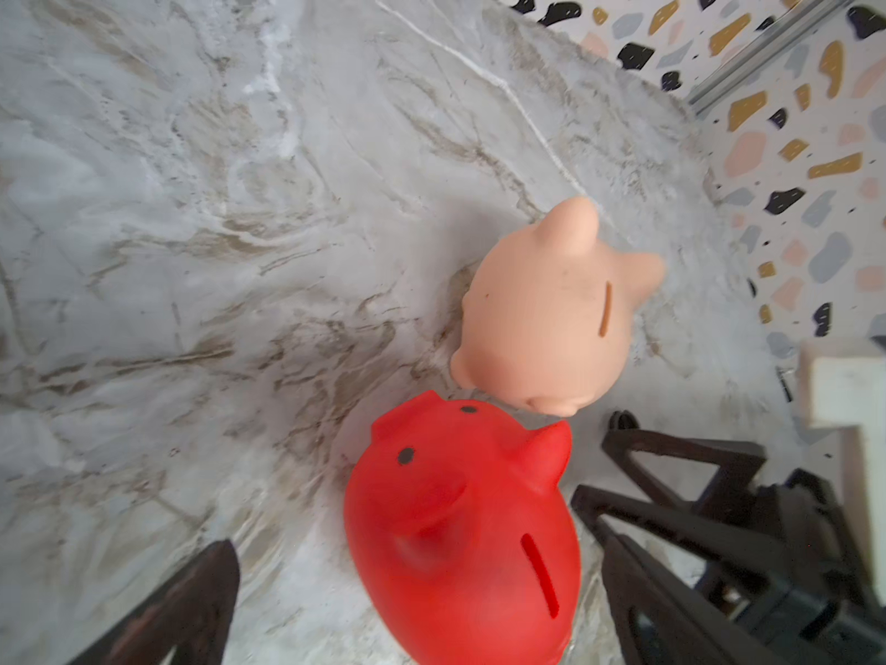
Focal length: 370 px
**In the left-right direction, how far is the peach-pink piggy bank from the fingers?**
2.8 inches right

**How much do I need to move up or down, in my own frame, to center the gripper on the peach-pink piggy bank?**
0.8 inches up

